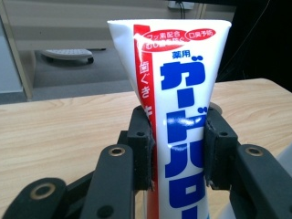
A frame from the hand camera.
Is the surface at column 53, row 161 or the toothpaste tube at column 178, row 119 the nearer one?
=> The toothpaste tube at column 178, row 119.
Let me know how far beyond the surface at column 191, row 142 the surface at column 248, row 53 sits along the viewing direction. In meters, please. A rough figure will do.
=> 1.09 m.
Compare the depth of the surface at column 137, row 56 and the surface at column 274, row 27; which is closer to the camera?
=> The surface at column 137, row 56.
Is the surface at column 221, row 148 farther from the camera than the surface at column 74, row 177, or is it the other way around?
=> The surface at column 74, row 177.
